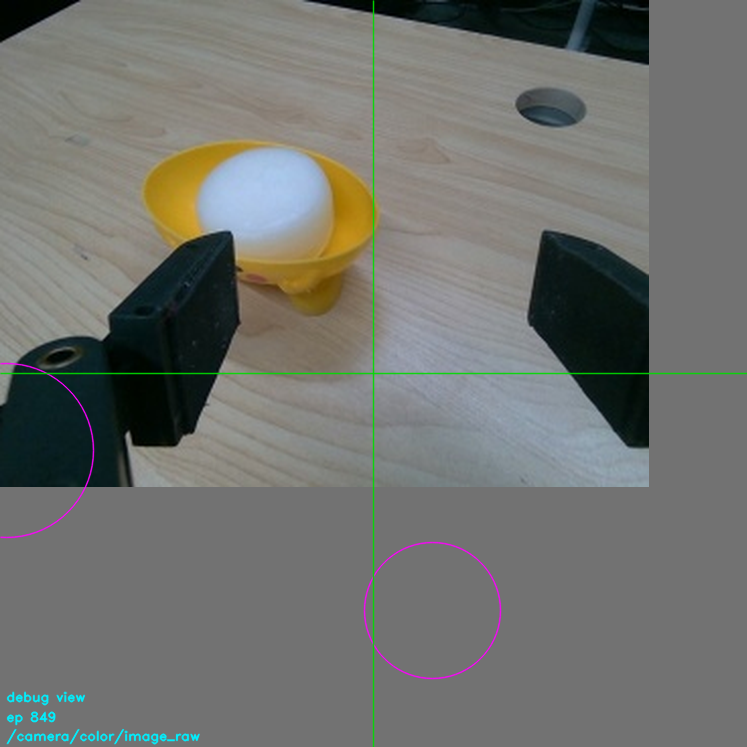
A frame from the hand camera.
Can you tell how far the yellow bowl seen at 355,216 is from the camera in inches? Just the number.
9
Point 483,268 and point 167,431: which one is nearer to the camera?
point 167,431
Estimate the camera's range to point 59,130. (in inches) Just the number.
15
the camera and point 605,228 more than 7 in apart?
Yes
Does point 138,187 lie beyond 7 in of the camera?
Yes
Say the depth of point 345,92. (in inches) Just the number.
14
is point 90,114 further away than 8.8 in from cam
Yes
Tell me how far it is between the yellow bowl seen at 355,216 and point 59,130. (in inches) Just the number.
12
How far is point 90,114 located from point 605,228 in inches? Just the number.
16
